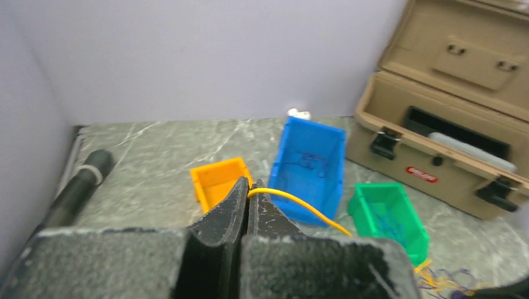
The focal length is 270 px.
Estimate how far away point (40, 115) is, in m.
0.60
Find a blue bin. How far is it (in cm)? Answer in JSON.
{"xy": [307, 169], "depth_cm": 72.7}
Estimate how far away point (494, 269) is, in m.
0.61
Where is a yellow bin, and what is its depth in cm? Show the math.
Location: (215, 177)
Edge pixels: (195, 192), (247, 170)
Size in the image = sqrt((247 - 195)**2 + (192 - 170)**2) = 56 px
Physical size ~ 12.3 cm
Depth = focal length * physical size / size in the image = 270 * 12.3 / 56 = 59.3 cm
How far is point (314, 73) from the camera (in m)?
0.77
